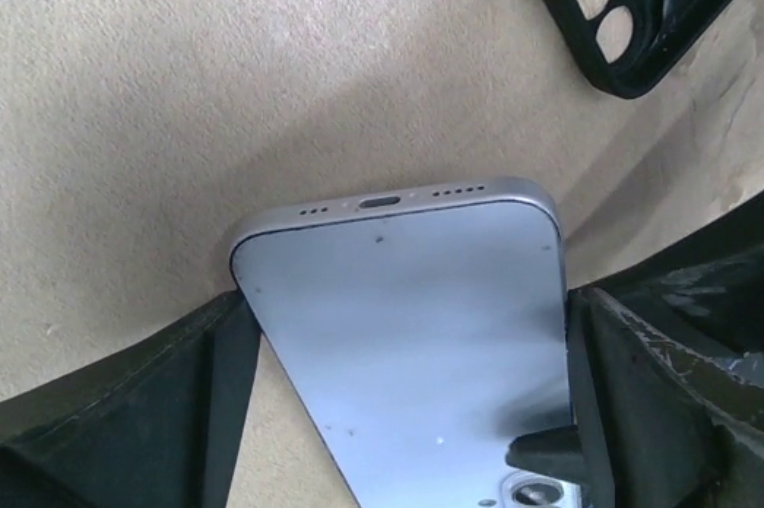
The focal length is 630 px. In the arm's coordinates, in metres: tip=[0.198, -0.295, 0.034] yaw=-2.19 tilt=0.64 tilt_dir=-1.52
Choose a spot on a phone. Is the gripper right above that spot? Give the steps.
Phone: pixel (402, 282)
Going straight down, the gripper lands at: (416, 303)
Offset right in the picture: about -0.007 m
Offset up in the picture: about 0.012 m
Picture right, in the arm's axes = (cos(yaw), sin(yaw)) = (cos(-2.19), sin(-2.19)) = (-0.580, -0.814)
Picture up, in the arm's axes = (-sin(yaw), cos(yaw)) = (0.814, -0.580)
Move = offset right * picture right + offset up * picture up = -0.007 * (-0.580, -0.814) + 0.012 * (0.814, -0.580) = (0.014, -0.001) m
Target = tip + move = (0.198, -0.295) + (0.014, -0.001) = (0.212, -0.296) m
Distance to move = sqrt(0.014^2 + (-0.001)^2) = 0.014 m
Lined up (within 0.02 m)? 0.014 < 0.02, so yes
